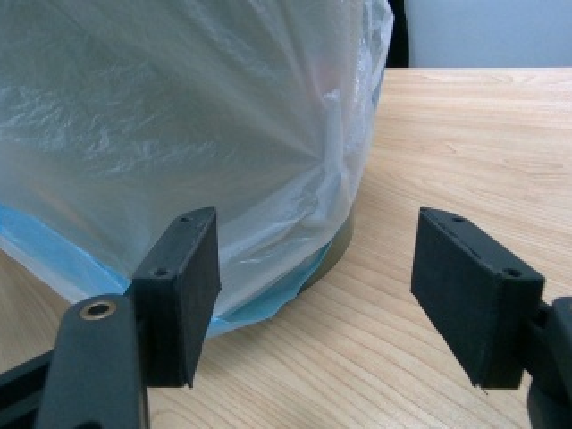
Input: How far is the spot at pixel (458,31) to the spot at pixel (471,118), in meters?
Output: It comes to 1.535 m.
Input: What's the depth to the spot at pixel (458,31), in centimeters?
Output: It's 162.5 cm away.
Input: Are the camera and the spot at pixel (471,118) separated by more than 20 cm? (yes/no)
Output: Yes.
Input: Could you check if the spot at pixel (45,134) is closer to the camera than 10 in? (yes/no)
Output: Yes.
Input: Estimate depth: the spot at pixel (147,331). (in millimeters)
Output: About 72 mm from the camera.
